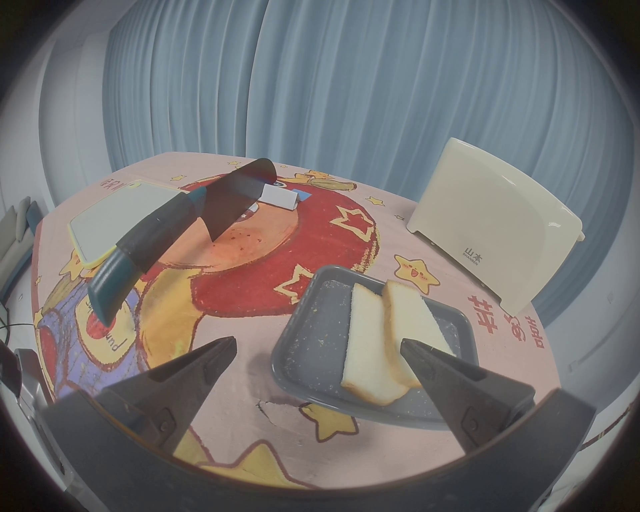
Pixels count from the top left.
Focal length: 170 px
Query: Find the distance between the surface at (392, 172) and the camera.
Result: 78.8 cm
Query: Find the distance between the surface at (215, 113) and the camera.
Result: 78.8 cm
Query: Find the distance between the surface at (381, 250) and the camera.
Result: 21.2 cm
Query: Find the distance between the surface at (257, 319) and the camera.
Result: 11.9 cm
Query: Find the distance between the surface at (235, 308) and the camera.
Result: 12.1 cm
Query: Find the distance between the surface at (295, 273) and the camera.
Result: 16.0 cm
